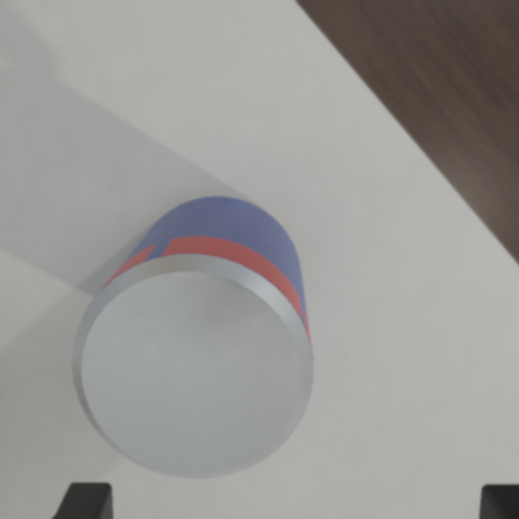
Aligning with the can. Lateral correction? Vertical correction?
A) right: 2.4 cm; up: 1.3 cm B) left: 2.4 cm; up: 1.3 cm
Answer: B) left: 2.4 cm; up: 1.3 cm
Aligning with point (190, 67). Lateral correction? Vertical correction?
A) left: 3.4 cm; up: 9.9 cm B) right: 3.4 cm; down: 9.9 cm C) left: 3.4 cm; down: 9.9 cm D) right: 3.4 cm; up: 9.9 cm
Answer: A) left: 3.4 cm; up: 9.9 cm
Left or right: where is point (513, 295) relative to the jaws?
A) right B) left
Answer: A) right
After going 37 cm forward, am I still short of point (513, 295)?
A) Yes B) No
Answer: B) No
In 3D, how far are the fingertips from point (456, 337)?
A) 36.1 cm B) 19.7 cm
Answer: B) 19.7 cm
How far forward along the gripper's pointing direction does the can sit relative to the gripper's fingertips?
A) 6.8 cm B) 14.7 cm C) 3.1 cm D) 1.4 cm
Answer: A) 6.8 cm
